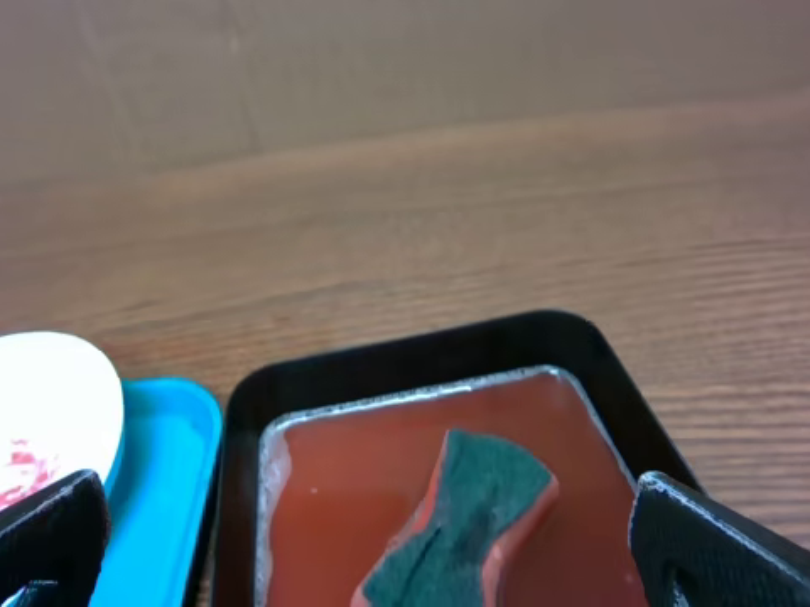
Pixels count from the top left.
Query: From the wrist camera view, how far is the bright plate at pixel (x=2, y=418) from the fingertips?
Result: 31.2 cm
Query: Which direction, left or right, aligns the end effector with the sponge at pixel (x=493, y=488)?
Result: Right
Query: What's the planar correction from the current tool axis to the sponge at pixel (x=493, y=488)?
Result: Right 5.4 cm; down 9.8 cm
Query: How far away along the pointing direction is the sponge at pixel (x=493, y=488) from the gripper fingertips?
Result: 10.7 cm
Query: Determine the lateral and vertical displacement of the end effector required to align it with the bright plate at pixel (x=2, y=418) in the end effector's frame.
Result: Left 21.6 cm; down 12.5 cm
